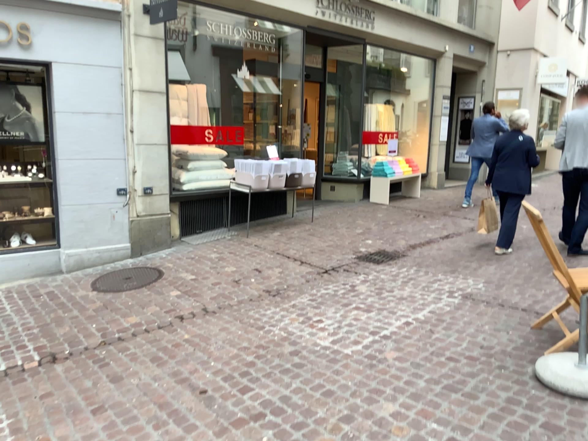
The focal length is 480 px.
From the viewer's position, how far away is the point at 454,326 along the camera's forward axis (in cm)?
342

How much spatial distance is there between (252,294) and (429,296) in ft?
5.15

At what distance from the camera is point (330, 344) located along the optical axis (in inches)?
129

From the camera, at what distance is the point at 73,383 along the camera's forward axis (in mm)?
3018

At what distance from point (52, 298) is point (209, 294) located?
5.07ft

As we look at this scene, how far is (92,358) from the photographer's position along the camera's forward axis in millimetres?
3357

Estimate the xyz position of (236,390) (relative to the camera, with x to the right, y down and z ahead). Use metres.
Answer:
(-0.30, 0.97, 2.77)

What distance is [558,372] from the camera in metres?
2.55

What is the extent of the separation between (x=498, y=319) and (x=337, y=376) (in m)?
1.39

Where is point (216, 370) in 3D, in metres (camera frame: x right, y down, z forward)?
(-0.46, 0.94, 3.05)

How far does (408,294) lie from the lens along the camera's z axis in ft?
13.7

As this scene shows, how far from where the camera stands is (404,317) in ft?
12.0

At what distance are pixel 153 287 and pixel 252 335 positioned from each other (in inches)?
67.5

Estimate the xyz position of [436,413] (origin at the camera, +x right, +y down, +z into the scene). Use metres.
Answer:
(0.73, 0.95, 2.39)

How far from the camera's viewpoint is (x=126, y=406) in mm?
2695

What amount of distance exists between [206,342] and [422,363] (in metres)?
1.51

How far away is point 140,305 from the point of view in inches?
171
